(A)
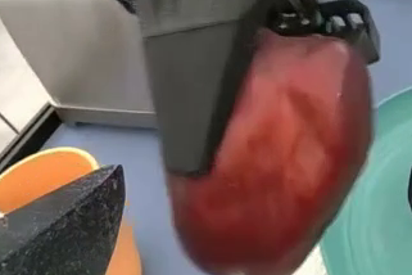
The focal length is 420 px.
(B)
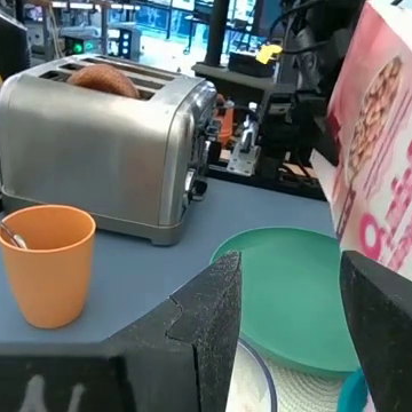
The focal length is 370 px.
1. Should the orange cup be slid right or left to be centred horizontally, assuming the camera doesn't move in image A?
right
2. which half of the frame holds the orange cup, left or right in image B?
left
